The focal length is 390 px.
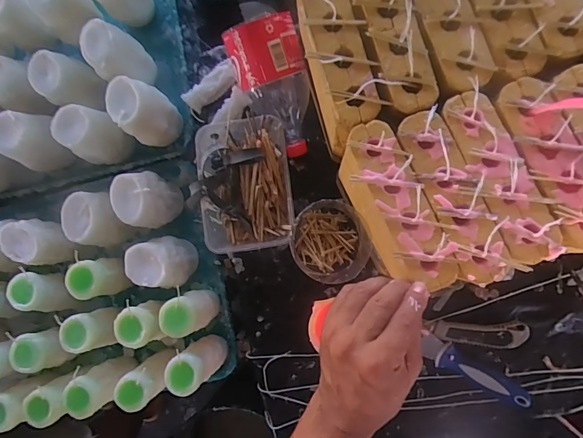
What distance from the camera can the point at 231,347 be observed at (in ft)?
1.966

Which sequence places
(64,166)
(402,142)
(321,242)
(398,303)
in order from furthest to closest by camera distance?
1. (64,166)
2. (321,242)
3. (402,142)
4. (398,303)

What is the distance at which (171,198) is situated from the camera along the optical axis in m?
0.594

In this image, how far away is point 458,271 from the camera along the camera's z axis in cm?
34.4

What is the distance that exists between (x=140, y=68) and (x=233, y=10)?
0.297 metres

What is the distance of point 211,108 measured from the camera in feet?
1.932

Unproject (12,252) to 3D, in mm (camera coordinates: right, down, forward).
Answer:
(-401, 48, 556)

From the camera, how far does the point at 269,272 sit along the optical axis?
56.5 cm

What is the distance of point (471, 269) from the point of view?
342mm

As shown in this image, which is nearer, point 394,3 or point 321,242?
point 394,3

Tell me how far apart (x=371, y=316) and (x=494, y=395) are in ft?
1.083

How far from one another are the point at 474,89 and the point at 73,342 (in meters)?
0.573

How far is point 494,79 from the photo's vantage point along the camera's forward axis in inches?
13.85

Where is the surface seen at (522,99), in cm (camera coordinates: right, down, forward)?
(20.6, -10.7, 34.5)

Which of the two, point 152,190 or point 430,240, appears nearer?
point 430,240

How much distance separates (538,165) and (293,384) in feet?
1.365

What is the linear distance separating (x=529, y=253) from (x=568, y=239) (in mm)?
35

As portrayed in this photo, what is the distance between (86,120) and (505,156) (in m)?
0.515

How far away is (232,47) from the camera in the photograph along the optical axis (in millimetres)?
489

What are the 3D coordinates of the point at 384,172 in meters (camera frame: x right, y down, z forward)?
(0.085, -0.042, 0.352)

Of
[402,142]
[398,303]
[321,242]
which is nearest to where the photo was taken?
[398,303]

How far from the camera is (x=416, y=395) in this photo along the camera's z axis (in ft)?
1.772

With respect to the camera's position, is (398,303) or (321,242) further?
(321,242)
